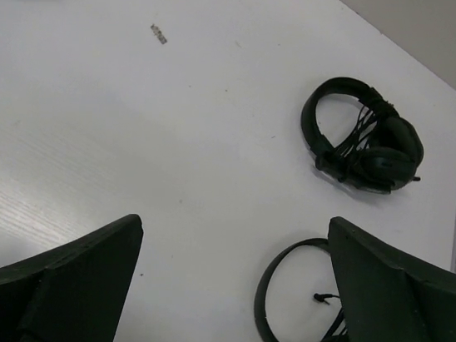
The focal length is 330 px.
Relative to the gripper, the black headphones @ (378, 159) are on the right.
The forward offset of the black headphones @ (378, 159) from the gripper's fingertips along the approach axis is 22 cm.
